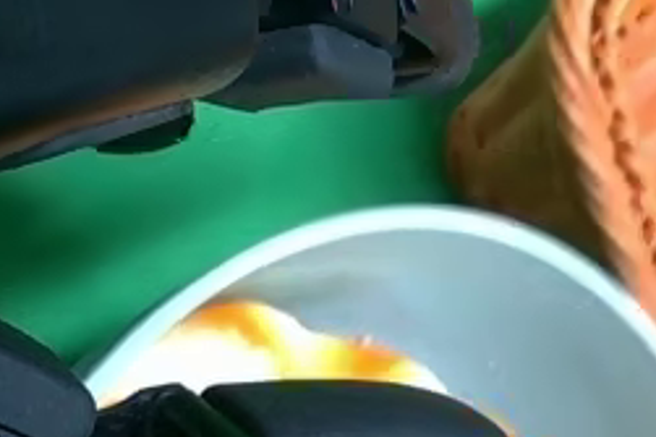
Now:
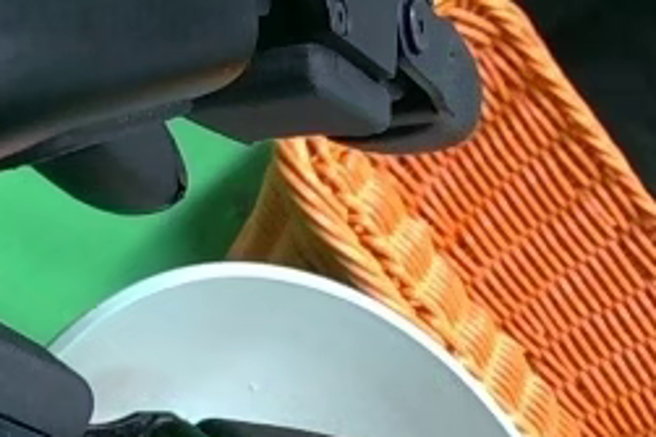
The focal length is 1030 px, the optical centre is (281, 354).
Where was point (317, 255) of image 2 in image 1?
[558, 146]
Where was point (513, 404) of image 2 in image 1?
out of view
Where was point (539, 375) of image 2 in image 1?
out of view
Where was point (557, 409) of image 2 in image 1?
out of view
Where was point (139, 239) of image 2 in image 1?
hidden
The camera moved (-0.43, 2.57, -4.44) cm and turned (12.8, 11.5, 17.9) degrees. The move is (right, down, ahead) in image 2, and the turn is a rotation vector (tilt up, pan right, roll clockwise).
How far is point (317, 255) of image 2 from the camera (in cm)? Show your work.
In image 1: (558, 146)
Lens distortion: small
Corrected for the turn = (558, 146) rotated by (-12.8, -11.5, -17.9) degrees = (305, 339)
Disparity in y = 339 - 255 = 84 px
Pixels from centre = 339 - 354 = -15 px
Depth = (focal length * move down - pixels from centre * move ahead) / disparity = (1030 * 2.57 - (-15) * (-4.44)) / 84 = (2647.1 - 66.6) / 84 = 2580.5 / 84 = 30.7 cm
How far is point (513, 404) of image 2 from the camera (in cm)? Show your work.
In image 1: out of view, so can't triangulate
Estimated depth: about 44.3 cm
